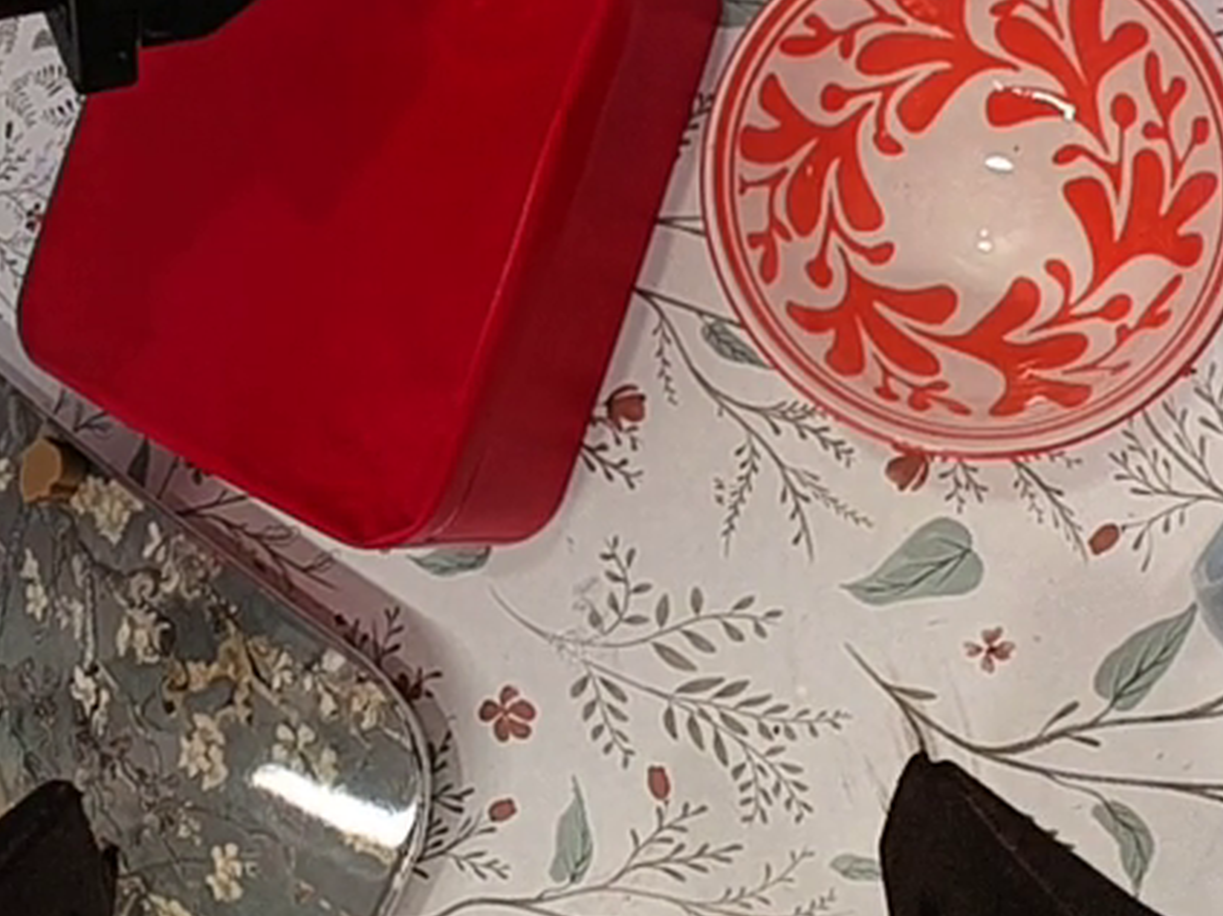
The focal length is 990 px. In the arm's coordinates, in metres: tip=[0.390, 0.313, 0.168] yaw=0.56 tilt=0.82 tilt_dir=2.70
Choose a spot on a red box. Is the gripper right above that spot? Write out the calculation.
Red box: pixel (342, 252)
Where the gripper would land: (816, 662)
Gap right in the image ≈ -0.093 m
Gap up in the image ≈ 0.103 m
Image right, in the arm's axes = (cos(yaw), sin(yaw)) = (cos(0.56), sin(0.56)) = (0.847, 0.531)
Image up, in the arm's axes = (-sin(yaw), cos(yaw)) = (-0.531, 0.847)
Move = gap right × image right + gap up × image up = -0.093 × (0.847, 0.531) + 0.103 × (-0.531, 0.847) = (-0.133, 0.038) m
Target = tip + move = (0.390, 0.313) + (-0.133, 0.038) = (0.257, 0.351) m
Distance to move = √((-0.133)² + 0.038²) = 0.138 m
Lined up (within 0.02 m)? 0.138 ≥ 0.02, so no
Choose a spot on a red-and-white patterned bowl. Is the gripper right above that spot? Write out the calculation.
Red-and-white patterned bowl: pixel (984, 166)
Where the gripper would land: (816, 662)
Gap right in the image ≈ 0.055 m
Gap up in the image ≈ 0.113 m
Image right, in the arm's axes = (cos(yaw), sin(yaw)) = (cos(0.56), sin(0.56)) = (0.847, 0.531)
Image up, in the arm's axes = (-sin(yaw), cos(yaw)) = (-0.531, 0.847)
Move = gap right × image right + gap up × image up = 0.055 × (0.847, 0.531) + 0.113 × (-0.531, 0.847) = (-0.013, 0.125) m
Target = tip + move = (0.390, 0.313) + (-0.013, 0.125) = (0.377, 0.438) m
Distance to move = √((-0.013)² + 0.125²) = 0.126 m
Lined up (within 0.02 m)? 0.126 ≥ 0.02, so no
